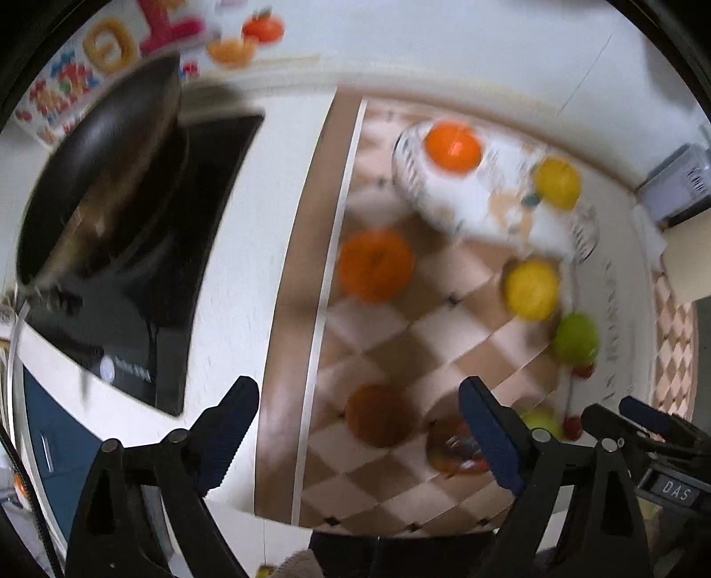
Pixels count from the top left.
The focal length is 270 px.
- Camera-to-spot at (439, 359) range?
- 244 mm
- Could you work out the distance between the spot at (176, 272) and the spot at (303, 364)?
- 178 mm
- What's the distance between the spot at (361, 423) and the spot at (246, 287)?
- 168 mm
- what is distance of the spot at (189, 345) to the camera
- 246 mm
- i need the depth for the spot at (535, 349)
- 245 mm
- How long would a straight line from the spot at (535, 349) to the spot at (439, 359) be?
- 114 mm
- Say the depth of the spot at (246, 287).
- 257 mm
